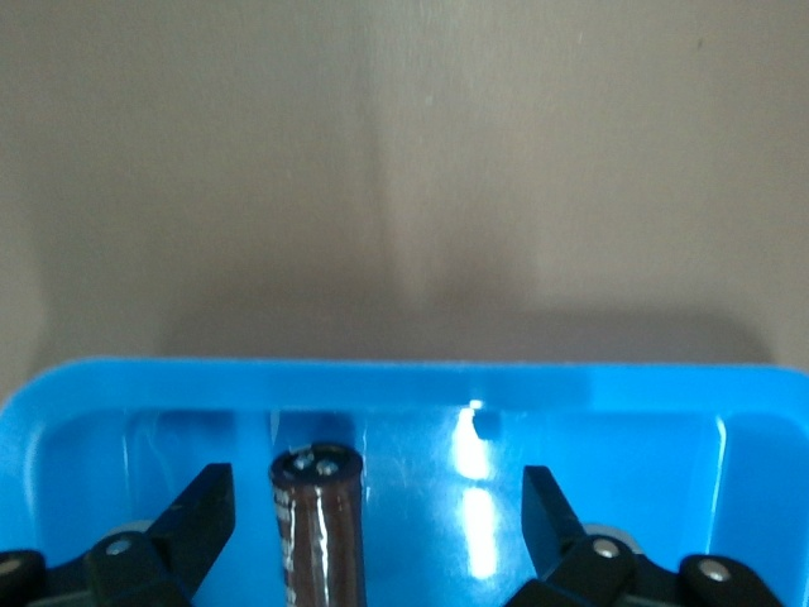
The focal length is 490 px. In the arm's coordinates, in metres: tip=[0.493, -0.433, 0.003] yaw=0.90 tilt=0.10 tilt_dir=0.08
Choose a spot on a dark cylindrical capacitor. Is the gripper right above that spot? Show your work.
Dark cylindrical capacitor: at (316, 479)
Spot straight below the gripper: (377, 479)
Offset right in the picture ≈ -0.018 m
Offset up in the picture ≈ 0.014 m
Picture right, in the arm's axes = (cos(yaw), sin(yaw)) = (cos(0.90), sin(0.90)) = (0.622, 0.783)
Picture up, in the arm's axes = (-sin(yaw), cos(yaw)) = (-0.783, 0.622)
Move = offset right * picture right + offset up * picture up = -0.018 * (0.622, 0.783) + 0.014 * (-0.783, 0.622) = (-0.022, -0.005) m
Goal = tip + move = (0.493, -0.433) + (-0.022, -0.005) = (0.471, -0.438) m
Length of the move = sqrt((-0.022)^2 + (-0.005)^2) = 0.023 m
Lined up (within 0.02 m)? 0.023 >= 0.02, so no
